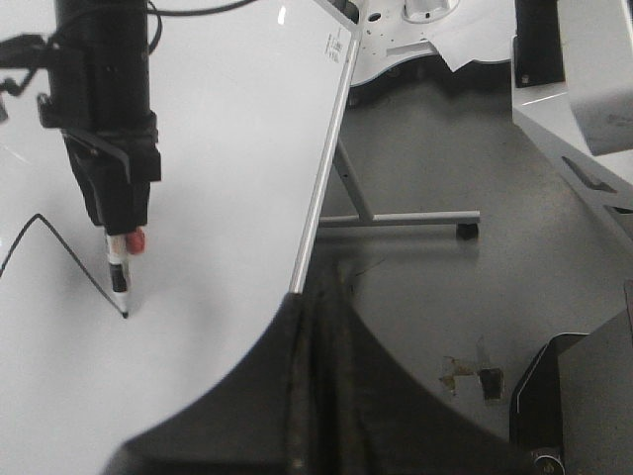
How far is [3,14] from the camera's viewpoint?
42.5 centimetres

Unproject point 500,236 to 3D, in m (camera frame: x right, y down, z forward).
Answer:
(0.491, 0.055, 1.302)

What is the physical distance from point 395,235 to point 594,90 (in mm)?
1196

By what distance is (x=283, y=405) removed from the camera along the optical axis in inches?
2.74

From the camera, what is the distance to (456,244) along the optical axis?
4.371 ft

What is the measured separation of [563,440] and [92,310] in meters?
0.78

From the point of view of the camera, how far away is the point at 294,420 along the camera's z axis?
0.07 meters

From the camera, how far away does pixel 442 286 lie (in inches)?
50.14

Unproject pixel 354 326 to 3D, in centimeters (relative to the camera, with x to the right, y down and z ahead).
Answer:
(0.8, 2.2, 9.8)

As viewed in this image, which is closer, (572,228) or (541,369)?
(541,369)

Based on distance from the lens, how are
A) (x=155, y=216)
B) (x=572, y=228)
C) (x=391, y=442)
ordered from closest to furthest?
(x=391, y=442), (x=155, y=216), (x=572, y=228)

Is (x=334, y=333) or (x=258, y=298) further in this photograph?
(x=258, y=298)

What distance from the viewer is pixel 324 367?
9.8 cm

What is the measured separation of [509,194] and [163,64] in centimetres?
110.8

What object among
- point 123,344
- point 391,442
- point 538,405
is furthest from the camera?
point 538,405

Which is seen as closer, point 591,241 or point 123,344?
point 123,344

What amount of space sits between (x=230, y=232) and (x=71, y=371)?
0.645 ft

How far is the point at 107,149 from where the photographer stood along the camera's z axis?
328mm

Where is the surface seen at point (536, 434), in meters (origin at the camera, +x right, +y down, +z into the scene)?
(0.394, 0.394, 0.879)

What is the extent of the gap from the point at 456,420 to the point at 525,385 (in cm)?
101.8

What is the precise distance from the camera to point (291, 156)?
60.8 centimetres

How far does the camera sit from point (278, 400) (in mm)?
71

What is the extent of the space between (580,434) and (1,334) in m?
0.77
